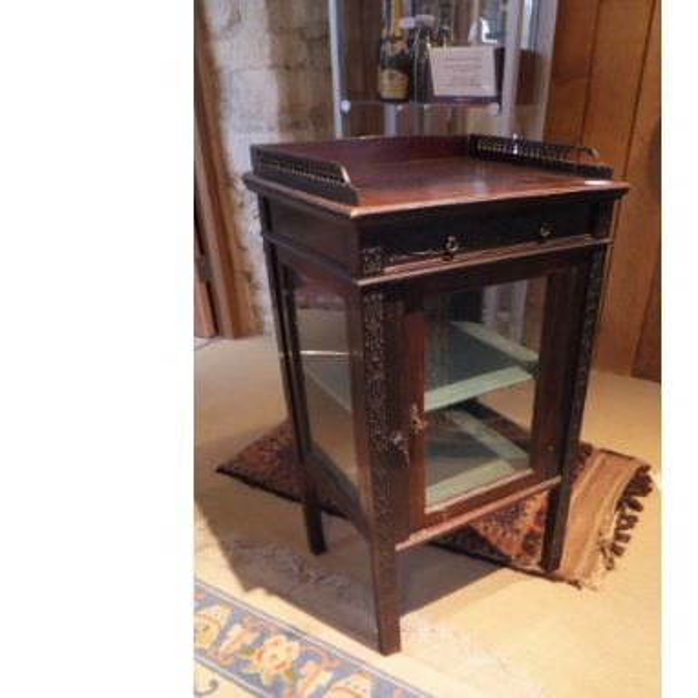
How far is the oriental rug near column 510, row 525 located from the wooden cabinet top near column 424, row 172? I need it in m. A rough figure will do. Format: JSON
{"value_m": 0.9}
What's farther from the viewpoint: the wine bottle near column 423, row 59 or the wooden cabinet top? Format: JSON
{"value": "wine bottle"}
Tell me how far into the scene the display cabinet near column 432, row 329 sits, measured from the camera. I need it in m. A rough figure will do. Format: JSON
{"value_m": 1.1}
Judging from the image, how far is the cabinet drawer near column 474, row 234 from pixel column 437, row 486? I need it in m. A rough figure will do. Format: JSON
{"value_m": 0.5}
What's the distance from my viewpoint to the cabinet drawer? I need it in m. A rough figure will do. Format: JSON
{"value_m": 1.1}
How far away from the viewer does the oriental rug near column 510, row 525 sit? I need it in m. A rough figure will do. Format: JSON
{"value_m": 1.7}
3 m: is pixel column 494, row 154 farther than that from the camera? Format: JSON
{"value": false}
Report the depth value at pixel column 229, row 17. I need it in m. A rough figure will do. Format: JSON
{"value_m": 2.1}
